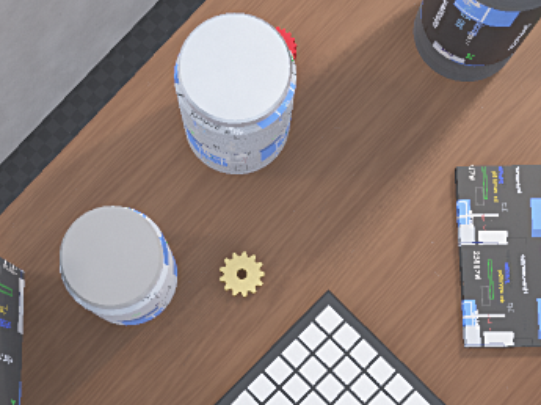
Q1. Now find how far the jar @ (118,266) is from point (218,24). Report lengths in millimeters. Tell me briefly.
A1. The jar @ (118,266) lies at a distance from point (218,24) of about 185 mm.

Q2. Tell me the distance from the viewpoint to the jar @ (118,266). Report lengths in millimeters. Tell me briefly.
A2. Seen from the camera, the jar @ (118,266) lies at a depth of 719 mm.

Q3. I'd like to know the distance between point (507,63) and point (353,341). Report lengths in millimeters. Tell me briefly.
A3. Point (507,63) and point (353,341) sit about 272 mm from each other.

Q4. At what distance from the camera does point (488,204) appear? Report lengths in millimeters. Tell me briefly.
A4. From where the picture was taken, point (488,204) is about 845 mm away.

